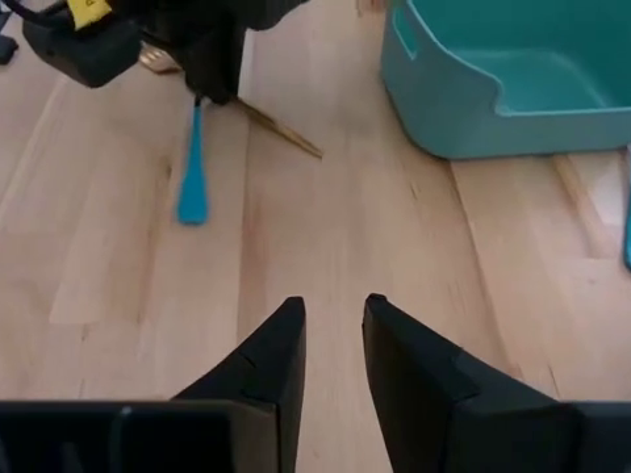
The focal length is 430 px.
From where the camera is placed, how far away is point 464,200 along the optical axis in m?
0.28

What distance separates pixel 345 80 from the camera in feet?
1.09

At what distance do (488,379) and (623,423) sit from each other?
3.0 cm

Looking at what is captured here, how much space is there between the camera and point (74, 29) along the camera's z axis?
0.19 metres

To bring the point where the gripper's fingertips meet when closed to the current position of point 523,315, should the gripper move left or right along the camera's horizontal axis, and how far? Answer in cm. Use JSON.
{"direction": "right", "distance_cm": 10.7}

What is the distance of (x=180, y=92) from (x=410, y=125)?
0.16 metres

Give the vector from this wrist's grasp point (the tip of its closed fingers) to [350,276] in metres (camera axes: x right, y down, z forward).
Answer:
(0.012, 0.003, 0.126)

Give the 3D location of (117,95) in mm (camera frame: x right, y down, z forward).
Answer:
(-139, -99, 293)

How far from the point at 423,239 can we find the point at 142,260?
0.525 feet

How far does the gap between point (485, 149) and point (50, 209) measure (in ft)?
0.88

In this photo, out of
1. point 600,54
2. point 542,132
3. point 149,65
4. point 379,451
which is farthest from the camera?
point 600,54

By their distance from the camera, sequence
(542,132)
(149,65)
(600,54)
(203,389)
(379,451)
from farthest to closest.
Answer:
(600,54)
(149,65)
(542,132)
(379,451)
(203,389)

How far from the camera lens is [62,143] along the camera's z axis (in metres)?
0.26

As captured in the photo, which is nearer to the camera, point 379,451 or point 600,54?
point 379,451

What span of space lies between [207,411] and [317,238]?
0.697ft

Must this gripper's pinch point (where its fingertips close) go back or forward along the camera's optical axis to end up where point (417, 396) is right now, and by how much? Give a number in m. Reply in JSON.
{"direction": "back", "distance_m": 0.035}

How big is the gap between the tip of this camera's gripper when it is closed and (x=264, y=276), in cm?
12.4

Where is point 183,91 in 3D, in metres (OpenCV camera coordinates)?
(-0.096, -0.105, 0.303)

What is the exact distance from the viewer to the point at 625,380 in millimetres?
221

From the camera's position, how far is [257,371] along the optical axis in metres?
0.07

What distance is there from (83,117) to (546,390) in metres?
0.32

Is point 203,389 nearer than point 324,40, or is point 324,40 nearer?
point 203,389

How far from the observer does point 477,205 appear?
0.904ft

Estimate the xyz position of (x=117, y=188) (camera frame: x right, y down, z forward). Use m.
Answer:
(-0.118, -0.028, 0.248)

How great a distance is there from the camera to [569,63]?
1.206 ft

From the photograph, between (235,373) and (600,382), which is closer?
(235,373)

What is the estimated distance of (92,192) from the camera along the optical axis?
0.24m
